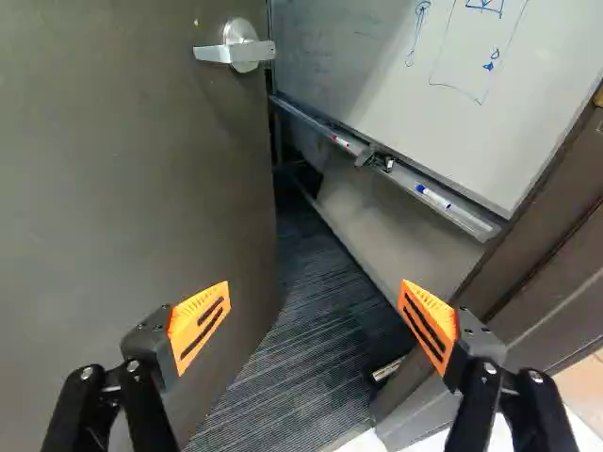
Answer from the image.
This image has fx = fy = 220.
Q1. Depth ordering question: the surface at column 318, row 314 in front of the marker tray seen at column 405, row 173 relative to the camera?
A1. no

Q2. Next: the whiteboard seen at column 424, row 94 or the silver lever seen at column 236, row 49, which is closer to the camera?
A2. the silver lever

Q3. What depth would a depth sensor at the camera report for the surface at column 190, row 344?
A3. ~0.13 m

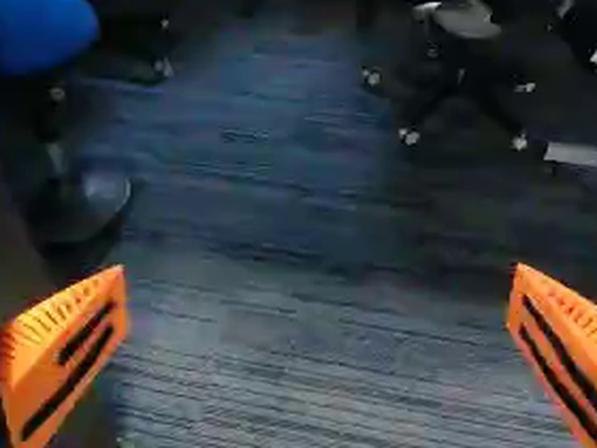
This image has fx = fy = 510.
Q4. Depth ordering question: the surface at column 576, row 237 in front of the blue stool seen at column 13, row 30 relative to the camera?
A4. no

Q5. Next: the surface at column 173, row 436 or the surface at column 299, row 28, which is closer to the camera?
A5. the surface at column 173, row 436

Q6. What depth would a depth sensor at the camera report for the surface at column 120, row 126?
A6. ~1.62 m

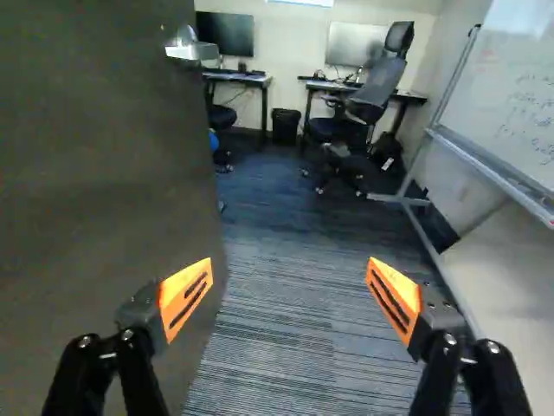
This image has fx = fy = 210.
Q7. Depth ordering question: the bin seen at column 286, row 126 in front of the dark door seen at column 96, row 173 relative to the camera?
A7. no

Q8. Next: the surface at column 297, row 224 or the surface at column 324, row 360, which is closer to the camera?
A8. the surface at column 324, row 360

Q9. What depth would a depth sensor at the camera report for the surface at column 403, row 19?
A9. ~2.04 m

